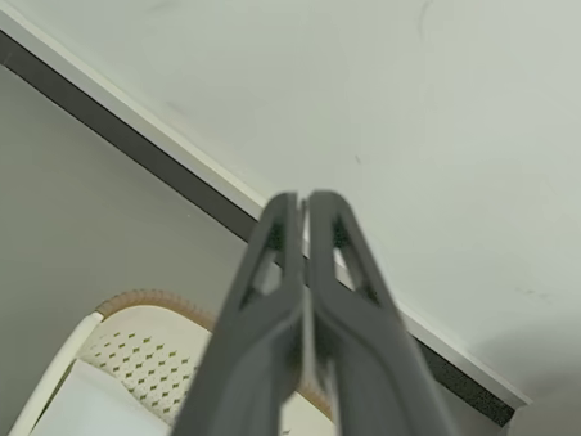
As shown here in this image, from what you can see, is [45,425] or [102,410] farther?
[102,410]

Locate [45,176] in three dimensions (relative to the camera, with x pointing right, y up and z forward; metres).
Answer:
(-0.261, 0.044, 0.666)

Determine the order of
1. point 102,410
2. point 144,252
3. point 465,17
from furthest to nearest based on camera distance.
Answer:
1. point 144,252
2. point 465,17
3. point 102,410

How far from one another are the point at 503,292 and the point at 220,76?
1.454 feet

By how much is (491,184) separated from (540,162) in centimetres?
5.7

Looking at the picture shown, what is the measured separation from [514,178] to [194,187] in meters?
0.376

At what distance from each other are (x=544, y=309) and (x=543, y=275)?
0.056m

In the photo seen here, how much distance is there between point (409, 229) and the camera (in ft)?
2.504

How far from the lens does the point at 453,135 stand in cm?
67.4

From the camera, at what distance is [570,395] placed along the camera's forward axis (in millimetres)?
735

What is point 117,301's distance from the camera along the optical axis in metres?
0.458

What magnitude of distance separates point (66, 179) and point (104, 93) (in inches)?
4.22

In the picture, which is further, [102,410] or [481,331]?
[481,331]

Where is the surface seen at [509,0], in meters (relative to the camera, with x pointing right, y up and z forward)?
(0.207, 0.205, 0.573)

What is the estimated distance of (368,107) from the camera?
67.0 cm

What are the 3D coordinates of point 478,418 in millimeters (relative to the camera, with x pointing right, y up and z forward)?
(268, -284, 912)

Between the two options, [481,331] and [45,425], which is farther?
[481,331]

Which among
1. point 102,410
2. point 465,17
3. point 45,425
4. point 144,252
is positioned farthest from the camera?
point 144,252

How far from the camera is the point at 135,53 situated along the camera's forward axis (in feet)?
2.220

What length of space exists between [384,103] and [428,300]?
296 mm

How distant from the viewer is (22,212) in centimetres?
62.8

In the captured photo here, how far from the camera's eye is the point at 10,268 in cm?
58.8

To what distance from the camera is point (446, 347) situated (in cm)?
86.5
